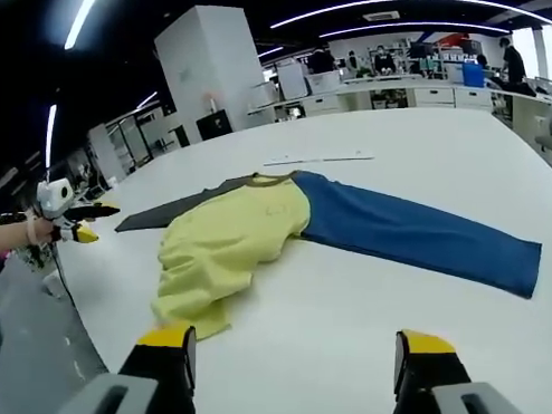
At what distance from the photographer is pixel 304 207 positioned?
1.199 feet

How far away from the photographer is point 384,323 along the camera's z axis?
0.553 feet

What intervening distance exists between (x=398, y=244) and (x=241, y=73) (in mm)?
3291

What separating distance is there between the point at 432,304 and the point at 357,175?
29.6cm

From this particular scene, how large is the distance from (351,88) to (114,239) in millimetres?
2488

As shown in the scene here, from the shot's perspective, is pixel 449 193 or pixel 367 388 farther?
pixel 449 193

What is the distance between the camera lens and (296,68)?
7.260ft

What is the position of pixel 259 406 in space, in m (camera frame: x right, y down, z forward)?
(-0.016, 0.155, 0.135)

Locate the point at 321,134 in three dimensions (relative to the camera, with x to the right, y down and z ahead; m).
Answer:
(0.148, -0.244, 0.751)

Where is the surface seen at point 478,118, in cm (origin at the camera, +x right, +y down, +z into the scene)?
(67.5, -31.5, 53.4)

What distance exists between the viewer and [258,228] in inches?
13.80

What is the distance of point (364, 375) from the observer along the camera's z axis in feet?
0.442

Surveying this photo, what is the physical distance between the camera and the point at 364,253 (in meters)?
0.251

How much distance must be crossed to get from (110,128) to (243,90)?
160.67 inches

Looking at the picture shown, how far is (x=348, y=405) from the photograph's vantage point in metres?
0.118

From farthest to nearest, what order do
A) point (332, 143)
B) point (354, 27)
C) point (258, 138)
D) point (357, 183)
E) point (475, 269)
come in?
1. point (354, 27)
2. point (258, 138)
3. point (332, 143)
4. point (357, 183)
5. point (475, 269)

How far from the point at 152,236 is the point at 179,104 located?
3.125 m

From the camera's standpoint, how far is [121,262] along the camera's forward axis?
1.357 feet

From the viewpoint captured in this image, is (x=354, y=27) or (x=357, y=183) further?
(x=354, y=27)

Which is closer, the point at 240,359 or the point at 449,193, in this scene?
the point at 240,359

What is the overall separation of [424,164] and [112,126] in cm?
639.4

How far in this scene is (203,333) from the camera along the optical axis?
0.699 ft

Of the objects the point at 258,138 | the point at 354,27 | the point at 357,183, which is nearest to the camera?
the point at 357,183
